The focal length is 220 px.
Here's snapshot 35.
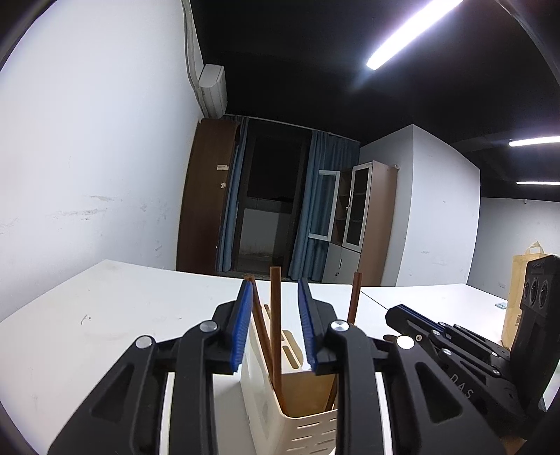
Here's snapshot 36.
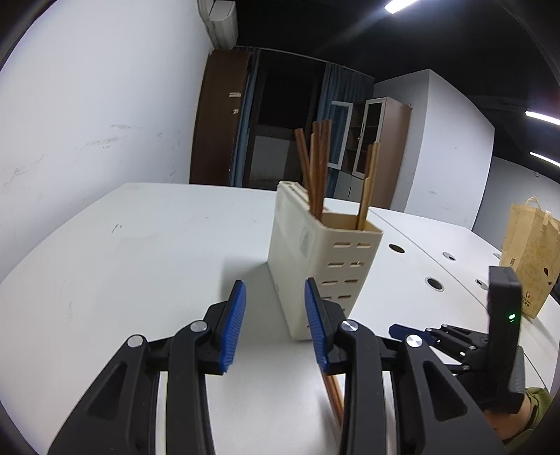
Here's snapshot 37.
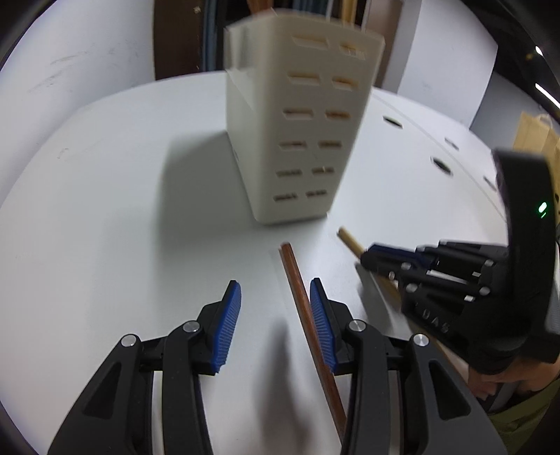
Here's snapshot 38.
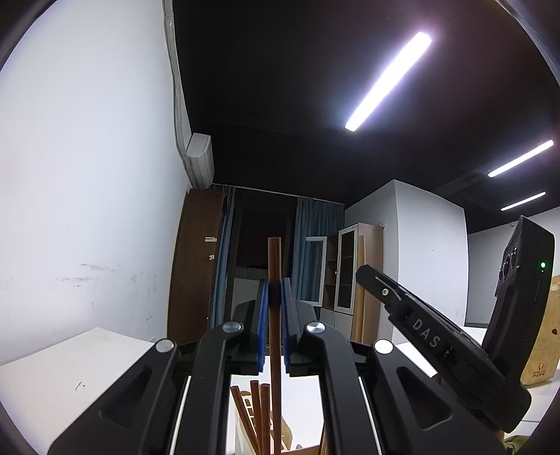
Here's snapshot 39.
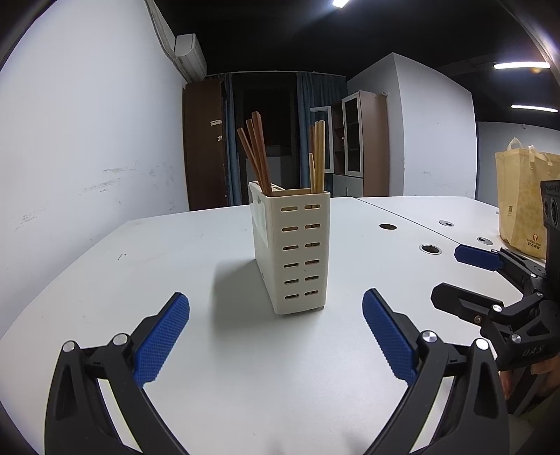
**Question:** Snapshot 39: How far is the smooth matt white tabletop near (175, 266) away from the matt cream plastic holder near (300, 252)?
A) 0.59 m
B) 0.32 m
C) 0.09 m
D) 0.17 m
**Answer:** B

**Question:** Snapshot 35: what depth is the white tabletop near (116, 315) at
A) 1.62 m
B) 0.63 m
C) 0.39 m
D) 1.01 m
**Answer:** C

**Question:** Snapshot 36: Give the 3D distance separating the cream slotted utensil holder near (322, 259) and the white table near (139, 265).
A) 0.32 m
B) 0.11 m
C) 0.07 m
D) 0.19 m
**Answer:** A

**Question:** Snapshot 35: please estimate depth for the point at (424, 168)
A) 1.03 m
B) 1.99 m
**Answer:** B

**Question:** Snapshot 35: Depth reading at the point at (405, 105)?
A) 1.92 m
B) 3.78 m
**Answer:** A

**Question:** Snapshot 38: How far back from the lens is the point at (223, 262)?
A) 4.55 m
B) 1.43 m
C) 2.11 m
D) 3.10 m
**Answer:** D

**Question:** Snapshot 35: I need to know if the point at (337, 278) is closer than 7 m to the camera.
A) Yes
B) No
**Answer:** A

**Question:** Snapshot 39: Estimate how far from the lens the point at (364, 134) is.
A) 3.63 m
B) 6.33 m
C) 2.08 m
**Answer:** C

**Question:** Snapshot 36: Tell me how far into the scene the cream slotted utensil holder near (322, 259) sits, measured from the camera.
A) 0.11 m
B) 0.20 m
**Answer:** B

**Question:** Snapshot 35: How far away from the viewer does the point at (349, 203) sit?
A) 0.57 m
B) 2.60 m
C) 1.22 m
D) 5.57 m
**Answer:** B

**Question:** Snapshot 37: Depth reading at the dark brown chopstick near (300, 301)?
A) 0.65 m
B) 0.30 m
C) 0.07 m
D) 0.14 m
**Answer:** D

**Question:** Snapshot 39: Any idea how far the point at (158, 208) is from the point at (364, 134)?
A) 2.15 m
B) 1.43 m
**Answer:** A

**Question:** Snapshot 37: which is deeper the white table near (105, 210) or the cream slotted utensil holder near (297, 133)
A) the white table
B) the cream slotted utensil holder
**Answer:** A

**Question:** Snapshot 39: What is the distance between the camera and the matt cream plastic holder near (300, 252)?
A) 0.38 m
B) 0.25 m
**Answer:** B

